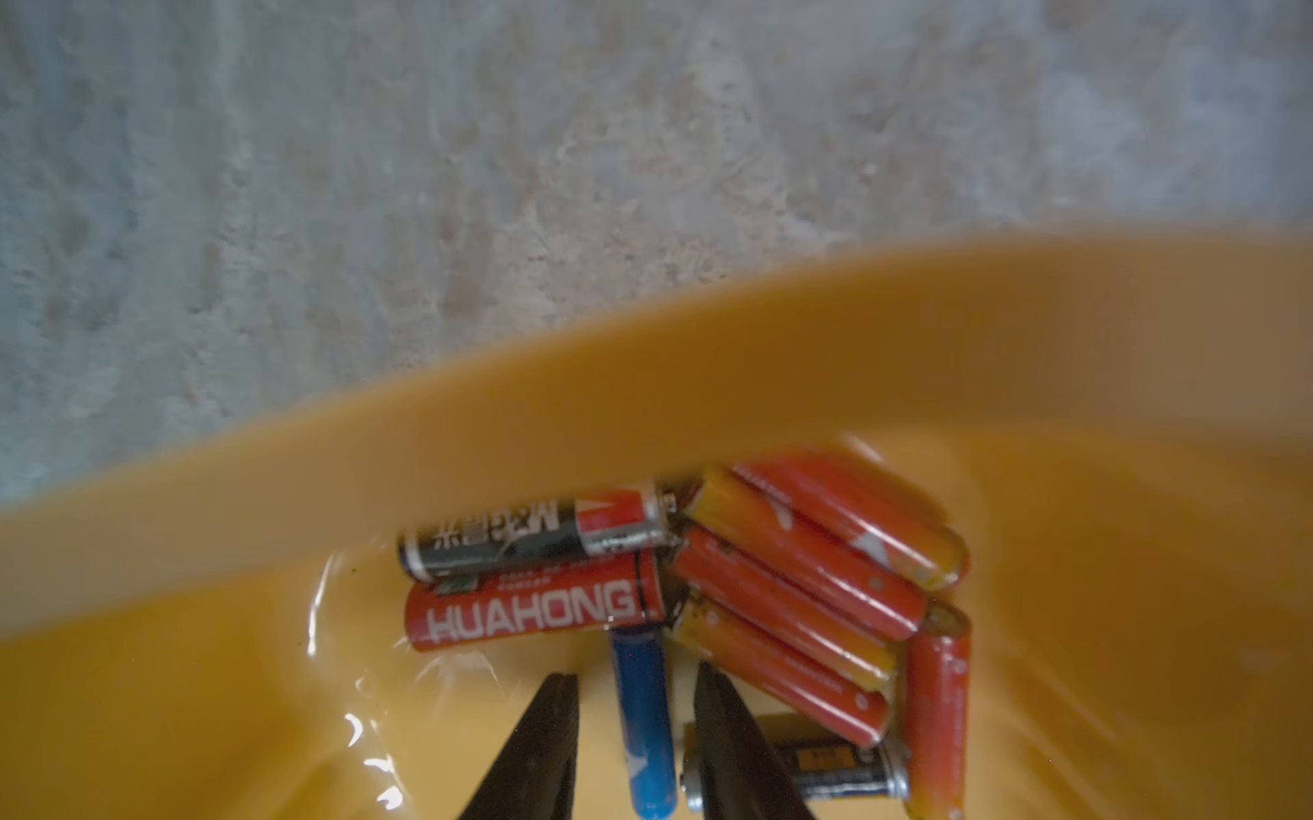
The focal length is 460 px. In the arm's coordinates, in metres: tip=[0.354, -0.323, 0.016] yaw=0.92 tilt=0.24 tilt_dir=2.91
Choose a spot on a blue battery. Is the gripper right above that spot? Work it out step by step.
Blue battery: at (636, 641)
Going straight down, the gripper lands at: (642, 685)
Offset right in the image ≈ 0.000 m
Offset up in the image ≈ 0.019 m
Image right, in the arm's axes = (cos(yaw), sin(yaw)) = (cos(0.92), sin(0.92)) = (0.606, 0.796)
Image up, in the arm's axes = (-sin(yaw), cos(yaw)) = (-0.796, 0.606)
Move = offset right × image right + offset up × image up = 0.000 × (0.606, 0.796) + 0.019 × (-0.796, 0.606) = (-0.015, 0.012) m
New position = tip + move = (0.354, -0.323) + (-0.015, 0.012) = (0.339, -0.311) m
Distance to move = √((-0.015)² + 0.012²) = 0.019 m
Lined up (within 0.02 m)? 0.019 < 0.02, so yes
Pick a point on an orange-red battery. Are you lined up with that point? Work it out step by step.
Orange-red battery: at (749, 519)
Going straight down, the gripper lands at: (642, 685)
Offset right in the image ≈ 0.018 m
Offset up in the image ≈ 0.040 m
Image right, in the arm's axes = (cos(yaw), sin(yaw)) = (cos(0.92), sin(0.92)) = (0.606, 0.796)
Image up, in the arm's axes = (-sin(yaw), cos(yaw)) = (-0.796, 0.606)
Move = offset right × image right + offset up × image up = 0.018 × (0.606, 0.796) + 0.040 × (-0.796, 0.606) = (-0.021, 0.039) m
New position = tip + move = (0.354, -0.323) + (-0.021, 0.039) = (0.333, -0.284) m
Distance to move = √((-0.021)² + 0.039²) = 0.044 m
Lined up (within 0.02 m)? 0.044 ≥ 0.02, so no
